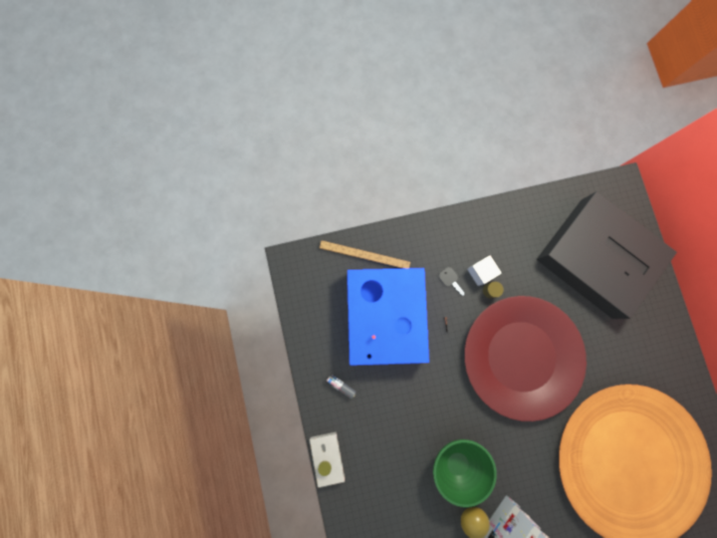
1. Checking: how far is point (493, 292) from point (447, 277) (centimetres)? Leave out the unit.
7.8
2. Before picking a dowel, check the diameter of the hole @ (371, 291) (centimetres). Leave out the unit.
3.6
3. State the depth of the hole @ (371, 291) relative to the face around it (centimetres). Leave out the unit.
2.7
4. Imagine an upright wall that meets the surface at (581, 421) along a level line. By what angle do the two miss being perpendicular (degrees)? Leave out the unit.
20
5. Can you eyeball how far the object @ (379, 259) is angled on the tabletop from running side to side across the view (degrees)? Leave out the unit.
14
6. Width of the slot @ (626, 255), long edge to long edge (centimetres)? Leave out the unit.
1.7
